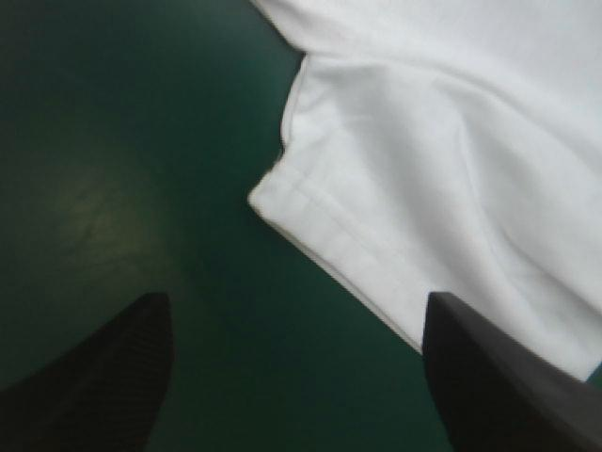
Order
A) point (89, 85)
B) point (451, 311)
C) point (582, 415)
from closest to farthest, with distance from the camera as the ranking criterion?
point (582, 415) < point (451, 311) < point (89, 85)

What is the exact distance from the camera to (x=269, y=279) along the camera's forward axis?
19.7 cm

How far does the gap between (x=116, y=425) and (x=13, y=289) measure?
0.428 ft

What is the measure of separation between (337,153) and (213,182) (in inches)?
1.97

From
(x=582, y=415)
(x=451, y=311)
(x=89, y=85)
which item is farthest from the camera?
(x=89, y=85)

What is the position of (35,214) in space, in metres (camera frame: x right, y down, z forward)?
(-0.102, 0.004, 0.182)

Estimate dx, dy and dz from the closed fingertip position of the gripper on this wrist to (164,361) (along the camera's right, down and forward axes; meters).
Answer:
(-0.034, 0.007, -0.007)

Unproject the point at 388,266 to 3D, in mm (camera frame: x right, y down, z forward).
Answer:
(39, 27, 201)

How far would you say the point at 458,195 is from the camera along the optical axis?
0.191m

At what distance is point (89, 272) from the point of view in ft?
0.624

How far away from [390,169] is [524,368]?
11.3cm

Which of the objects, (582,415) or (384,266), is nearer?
(582,415)

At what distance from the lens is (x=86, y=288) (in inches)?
7.56

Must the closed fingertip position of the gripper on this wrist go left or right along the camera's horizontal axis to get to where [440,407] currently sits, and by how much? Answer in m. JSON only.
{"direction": "right", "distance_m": 0.032}

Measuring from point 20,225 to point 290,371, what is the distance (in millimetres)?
127

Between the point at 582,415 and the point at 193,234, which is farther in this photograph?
the point at 193,234

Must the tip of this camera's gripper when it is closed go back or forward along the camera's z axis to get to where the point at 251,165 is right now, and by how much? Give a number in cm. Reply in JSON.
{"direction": "forward", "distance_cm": 6.4}

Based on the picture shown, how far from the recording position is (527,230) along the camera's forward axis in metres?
0.199

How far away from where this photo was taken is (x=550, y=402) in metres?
0.071

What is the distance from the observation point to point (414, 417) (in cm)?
22.2

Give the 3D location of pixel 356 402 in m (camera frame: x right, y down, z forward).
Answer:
(0.027, 0.093, 0.217)

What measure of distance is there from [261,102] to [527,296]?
145mm

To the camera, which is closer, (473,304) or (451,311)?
(451,311)

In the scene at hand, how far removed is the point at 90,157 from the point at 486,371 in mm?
154

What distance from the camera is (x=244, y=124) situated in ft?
0.590

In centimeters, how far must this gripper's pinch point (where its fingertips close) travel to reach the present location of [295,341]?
9.1

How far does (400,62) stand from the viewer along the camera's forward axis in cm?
17.6
